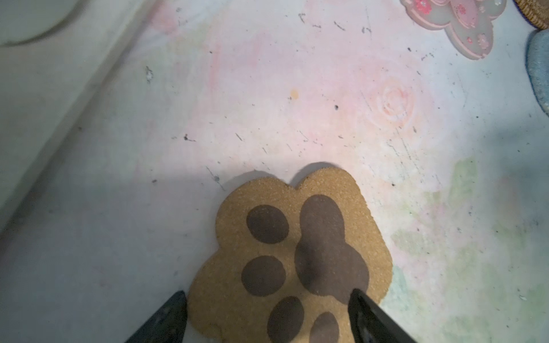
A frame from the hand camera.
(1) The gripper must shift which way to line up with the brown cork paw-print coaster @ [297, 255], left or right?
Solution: Right, as far as I can tell.
